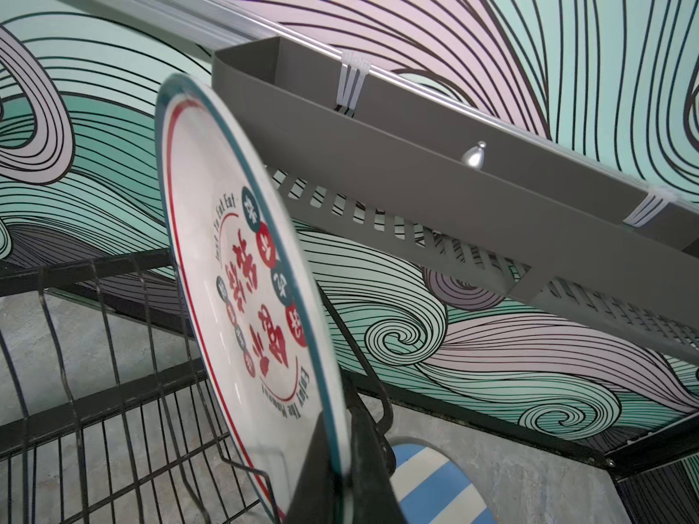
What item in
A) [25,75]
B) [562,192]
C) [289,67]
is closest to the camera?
[289,67]

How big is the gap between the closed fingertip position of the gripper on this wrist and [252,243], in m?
0.073

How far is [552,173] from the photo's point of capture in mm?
253

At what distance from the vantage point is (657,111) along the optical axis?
9.97 inches

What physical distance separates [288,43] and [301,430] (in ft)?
0.788

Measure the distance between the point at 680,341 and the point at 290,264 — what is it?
25.7cm

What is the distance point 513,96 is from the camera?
10.16 inches

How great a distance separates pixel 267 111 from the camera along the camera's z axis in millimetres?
133

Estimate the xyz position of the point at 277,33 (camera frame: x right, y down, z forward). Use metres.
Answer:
(-0.057, -0.169, 0.228)

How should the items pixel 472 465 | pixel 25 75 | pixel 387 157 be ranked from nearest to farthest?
1. pixel 387 157
2. pixel 25 75
3. pixel 472 465

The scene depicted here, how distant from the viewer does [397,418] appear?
0.460 metres

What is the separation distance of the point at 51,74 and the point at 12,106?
7.2 cm

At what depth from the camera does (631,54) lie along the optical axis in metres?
0.233

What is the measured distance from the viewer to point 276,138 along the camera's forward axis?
0.459ft

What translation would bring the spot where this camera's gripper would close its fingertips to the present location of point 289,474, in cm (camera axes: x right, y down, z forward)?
(-2.6, 4.6, 4.7)

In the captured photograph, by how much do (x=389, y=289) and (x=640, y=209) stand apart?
26.0 cm

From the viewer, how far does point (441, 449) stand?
449 millimetres

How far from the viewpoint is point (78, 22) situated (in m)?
0.257

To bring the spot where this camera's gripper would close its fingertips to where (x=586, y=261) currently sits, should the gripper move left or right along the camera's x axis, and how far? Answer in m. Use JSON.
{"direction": "right", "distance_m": 0.130}

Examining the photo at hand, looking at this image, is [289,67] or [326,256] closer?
[289,67]

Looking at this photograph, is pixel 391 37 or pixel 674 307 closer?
pixel 674 307

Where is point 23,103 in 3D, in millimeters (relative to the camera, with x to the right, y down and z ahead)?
(-350, -159, 305)

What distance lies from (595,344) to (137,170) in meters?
0.639

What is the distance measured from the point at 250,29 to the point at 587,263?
10.92 inches

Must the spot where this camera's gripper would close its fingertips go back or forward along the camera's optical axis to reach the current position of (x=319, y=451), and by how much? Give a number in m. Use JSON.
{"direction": "back", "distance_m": 0.021}

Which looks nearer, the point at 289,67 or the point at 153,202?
the point at 289,67

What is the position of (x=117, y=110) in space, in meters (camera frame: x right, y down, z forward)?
(-0.244, -0.150, 0.301)
